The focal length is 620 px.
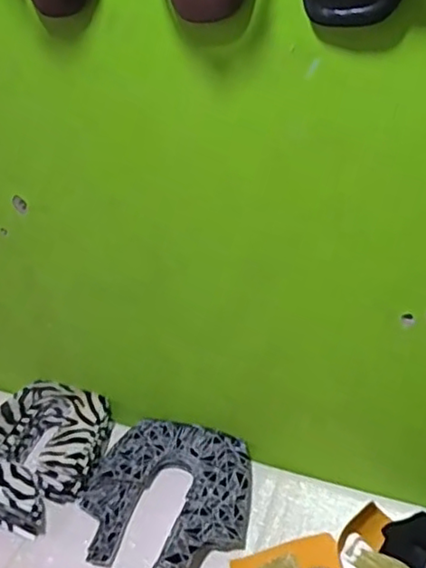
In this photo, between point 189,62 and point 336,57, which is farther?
point 189,62

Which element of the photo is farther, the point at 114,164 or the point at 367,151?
the point at 114,164

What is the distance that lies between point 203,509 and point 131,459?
126mm

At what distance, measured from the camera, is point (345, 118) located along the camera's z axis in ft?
1.758

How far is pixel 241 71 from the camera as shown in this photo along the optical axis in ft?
1.774

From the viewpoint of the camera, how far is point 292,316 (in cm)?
68.7

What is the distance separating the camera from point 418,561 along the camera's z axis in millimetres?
679

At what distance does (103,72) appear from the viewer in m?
0.588

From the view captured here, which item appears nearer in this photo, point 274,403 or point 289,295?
point 289,295

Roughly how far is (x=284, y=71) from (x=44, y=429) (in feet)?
1.994

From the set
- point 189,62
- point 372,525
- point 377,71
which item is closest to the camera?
point 377,71

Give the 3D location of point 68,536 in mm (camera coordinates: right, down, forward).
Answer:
(-171, 295, 755)

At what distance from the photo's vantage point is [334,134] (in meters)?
0.551

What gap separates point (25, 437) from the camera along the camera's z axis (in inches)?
33.83

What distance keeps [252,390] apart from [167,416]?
0.470 feet

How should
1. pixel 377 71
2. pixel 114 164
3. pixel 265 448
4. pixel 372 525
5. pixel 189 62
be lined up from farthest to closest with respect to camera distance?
pixel 265 448
pixel 372 525
pixel 114 164
pixel 189 62
pixel 377 71

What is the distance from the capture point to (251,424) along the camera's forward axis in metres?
0.800

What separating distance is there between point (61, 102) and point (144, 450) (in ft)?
1.482

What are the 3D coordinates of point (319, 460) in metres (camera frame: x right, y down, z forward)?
(0.132, 0.217, 0.795)

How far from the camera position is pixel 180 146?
24.17 inches

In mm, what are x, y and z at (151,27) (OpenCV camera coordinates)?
(-56, -235, 546)

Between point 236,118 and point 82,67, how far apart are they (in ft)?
0.536

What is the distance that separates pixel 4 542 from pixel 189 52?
600 millimetres
